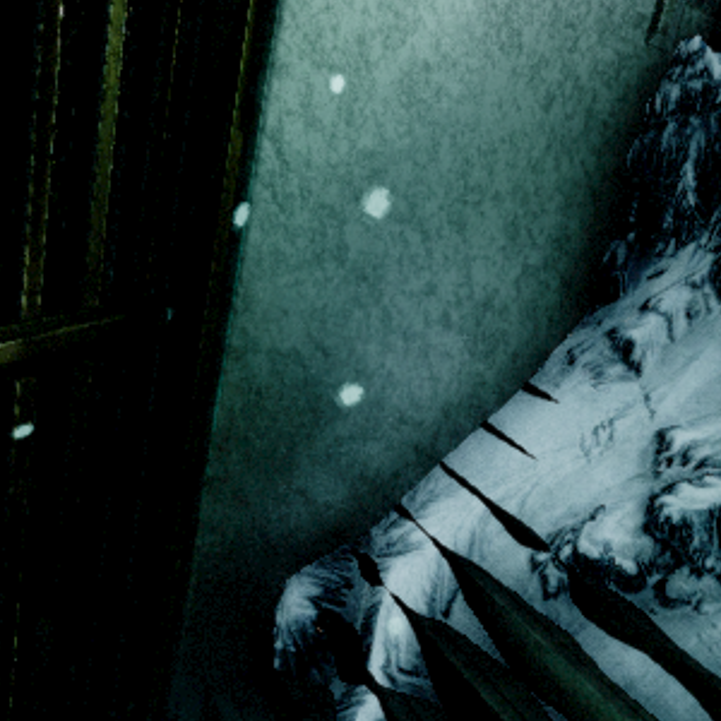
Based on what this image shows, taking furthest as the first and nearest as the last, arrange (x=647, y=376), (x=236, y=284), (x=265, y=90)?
(x=647, y=376), (x=236, y=284), (x=265, y=90)

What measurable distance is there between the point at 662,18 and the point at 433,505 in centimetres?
177

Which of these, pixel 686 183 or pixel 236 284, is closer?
pixel 236 284

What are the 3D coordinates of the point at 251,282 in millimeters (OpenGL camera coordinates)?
(-287, 210, -2079)

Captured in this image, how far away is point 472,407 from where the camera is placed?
8.81ft

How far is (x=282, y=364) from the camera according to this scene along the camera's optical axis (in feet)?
7.30

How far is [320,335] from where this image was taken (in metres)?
2.25

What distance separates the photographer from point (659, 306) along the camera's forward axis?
248cm

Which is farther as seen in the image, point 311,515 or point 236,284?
point 311,515

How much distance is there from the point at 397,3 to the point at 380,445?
1.32 meters

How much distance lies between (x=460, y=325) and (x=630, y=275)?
66 cm

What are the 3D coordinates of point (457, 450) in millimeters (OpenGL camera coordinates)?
(351, -318, -2707)

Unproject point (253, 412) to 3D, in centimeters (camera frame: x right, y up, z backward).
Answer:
(-30, -15, -224)

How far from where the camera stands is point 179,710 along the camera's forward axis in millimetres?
2521

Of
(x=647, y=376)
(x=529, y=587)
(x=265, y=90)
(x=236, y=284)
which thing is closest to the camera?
(x=265, y=90)

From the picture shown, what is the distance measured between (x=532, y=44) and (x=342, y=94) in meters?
0.65

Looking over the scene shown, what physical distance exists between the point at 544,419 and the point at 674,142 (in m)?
1.02

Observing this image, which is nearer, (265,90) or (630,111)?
(265,90)

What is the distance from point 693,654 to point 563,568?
1.38 ft

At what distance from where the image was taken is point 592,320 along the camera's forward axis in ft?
8.96

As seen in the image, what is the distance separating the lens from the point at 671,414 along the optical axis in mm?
2272

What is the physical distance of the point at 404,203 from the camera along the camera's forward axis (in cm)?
223

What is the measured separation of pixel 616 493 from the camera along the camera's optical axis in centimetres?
225
